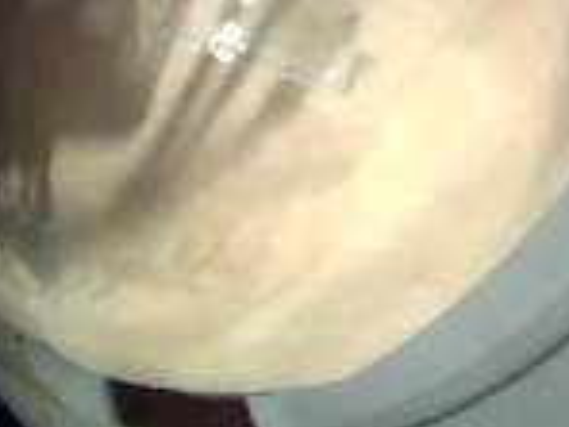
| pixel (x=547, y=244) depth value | 51 cm |
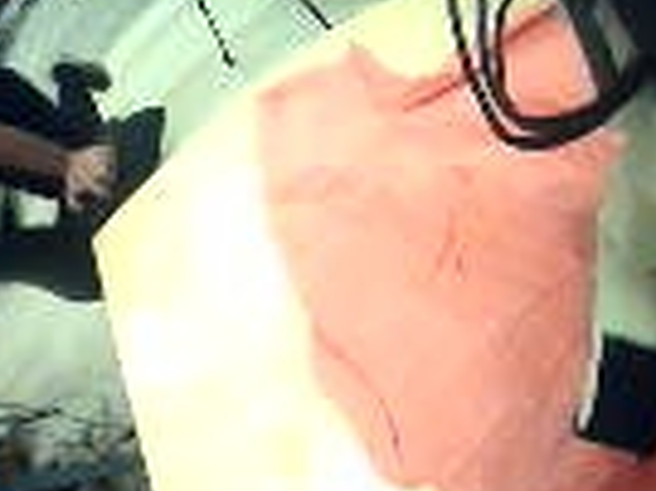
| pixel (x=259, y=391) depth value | 36 cm |
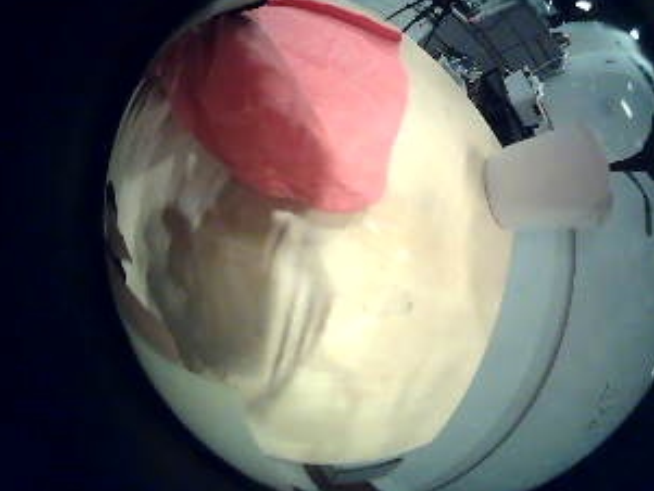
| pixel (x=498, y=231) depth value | 18 cm |
